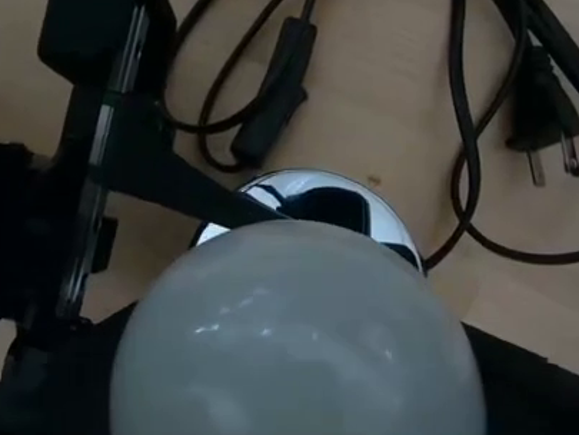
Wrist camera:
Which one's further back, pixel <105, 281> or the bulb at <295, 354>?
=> pixel <105, 281>
